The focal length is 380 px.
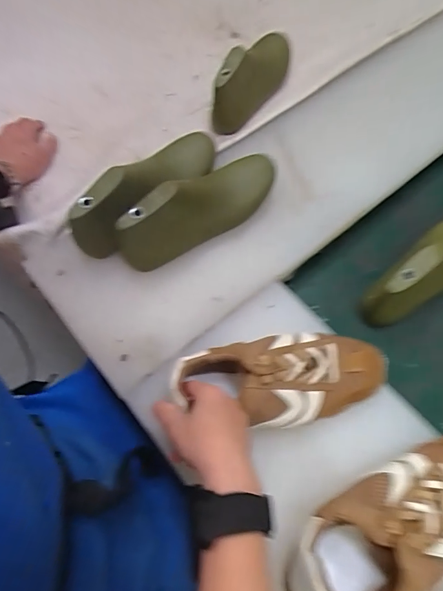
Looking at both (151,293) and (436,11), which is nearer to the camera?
(151,293)

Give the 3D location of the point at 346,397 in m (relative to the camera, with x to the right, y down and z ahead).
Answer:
(0.137, 0.112, 0.410)

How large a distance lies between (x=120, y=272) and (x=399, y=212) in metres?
0.446

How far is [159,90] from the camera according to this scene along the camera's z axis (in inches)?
26.33

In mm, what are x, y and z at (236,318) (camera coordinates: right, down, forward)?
(20, 30, 484)

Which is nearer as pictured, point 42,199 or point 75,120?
point 42,199

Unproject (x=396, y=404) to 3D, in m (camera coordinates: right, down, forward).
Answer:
(0.201, 0.125, 0.428)

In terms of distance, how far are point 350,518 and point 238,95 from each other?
2.276 feet

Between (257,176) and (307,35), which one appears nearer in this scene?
(257,176)

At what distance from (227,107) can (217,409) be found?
0.616 m

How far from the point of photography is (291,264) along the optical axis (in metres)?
0.526

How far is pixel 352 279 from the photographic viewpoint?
54.8 cm

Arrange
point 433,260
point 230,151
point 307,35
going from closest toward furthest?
1. point 433,260
2. point 230,151
3. point 307,35

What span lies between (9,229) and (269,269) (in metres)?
0.358

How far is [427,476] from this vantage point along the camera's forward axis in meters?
0.352

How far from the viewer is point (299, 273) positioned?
1.783 ft

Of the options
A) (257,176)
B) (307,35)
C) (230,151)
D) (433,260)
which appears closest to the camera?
(433,260)

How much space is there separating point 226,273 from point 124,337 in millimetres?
158

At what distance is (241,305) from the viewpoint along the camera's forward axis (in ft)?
1.615

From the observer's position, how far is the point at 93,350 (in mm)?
468

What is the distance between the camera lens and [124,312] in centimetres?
48.5

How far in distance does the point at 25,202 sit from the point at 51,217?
69 mm

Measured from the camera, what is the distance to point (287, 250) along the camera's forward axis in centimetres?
53.1
